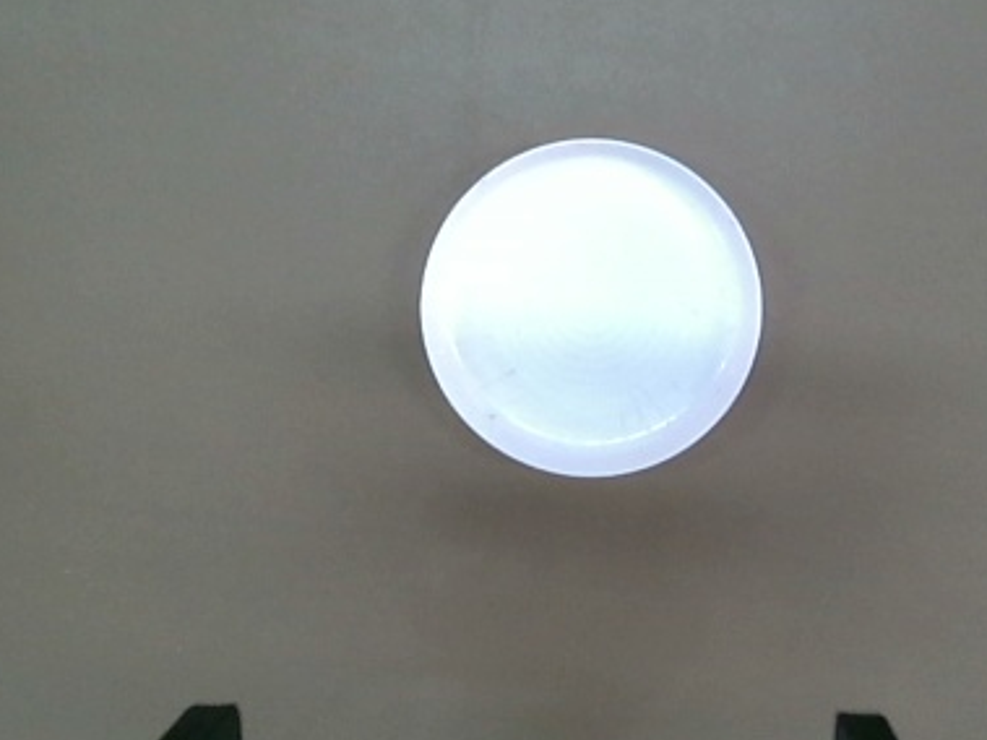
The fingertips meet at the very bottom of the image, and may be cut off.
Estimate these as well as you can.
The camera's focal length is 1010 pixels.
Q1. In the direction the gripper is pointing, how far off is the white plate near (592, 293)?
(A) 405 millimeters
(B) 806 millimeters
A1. (A)

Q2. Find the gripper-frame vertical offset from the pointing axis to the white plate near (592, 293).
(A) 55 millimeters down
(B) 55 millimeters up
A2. (B)

